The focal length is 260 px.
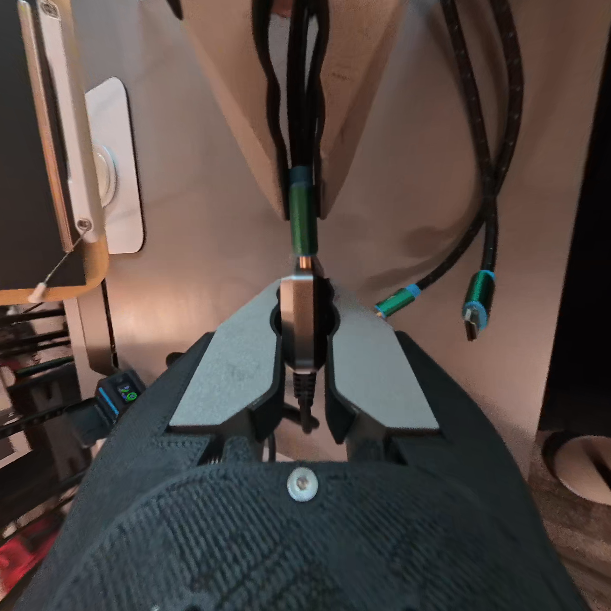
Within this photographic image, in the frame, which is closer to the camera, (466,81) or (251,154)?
(251,154)

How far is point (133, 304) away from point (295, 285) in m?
0.418

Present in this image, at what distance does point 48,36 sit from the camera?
234 mm

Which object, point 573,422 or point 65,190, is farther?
point 573,422

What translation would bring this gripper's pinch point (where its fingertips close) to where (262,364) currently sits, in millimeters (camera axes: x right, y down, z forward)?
(-13, 33, -72)

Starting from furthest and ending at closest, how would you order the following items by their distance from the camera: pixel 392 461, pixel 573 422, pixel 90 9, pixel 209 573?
pixel 90 9
pixel 573 422
pixel 392 461
pixel 209 573

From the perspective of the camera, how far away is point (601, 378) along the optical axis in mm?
278

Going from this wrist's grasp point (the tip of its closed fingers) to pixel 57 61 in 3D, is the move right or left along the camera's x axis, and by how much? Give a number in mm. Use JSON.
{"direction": "left", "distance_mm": 230}

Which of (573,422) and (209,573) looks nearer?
(209,573)

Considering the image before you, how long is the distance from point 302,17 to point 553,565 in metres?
0.161

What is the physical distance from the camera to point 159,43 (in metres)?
0.298

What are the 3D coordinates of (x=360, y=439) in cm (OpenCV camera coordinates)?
(1.5, 3.6, 6.9)

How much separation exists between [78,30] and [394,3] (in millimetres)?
546

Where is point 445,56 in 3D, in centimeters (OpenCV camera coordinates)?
(9.7, -17.3, 17.8)

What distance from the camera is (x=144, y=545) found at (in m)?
0.042

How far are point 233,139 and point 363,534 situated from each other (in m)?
0.325

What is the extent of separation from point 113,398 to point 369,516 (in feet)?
1.565

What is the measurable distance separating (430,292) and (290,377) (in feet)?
0.556

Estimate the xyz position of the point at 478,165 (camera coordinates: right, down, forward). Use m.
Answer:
(0.121, -0.098, 0.179)

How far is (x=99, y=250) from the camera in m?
0.286

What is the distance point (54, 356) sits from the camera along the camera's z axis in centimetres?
245.9

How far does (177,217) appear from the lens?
1.087 feet

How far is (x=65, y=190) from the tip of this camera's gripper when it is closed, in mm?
282

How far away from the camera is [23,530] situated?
1.633m

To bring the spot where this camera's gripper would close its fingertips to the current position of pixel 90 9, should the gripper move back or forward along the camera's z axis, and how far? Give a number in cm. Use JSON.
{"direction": "forward", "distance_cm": 19.0}

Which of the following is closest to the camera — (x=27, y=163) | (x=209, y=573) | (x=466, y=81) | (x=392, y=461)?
(x=209, y=573)

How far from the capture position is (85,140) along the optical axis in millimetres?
263
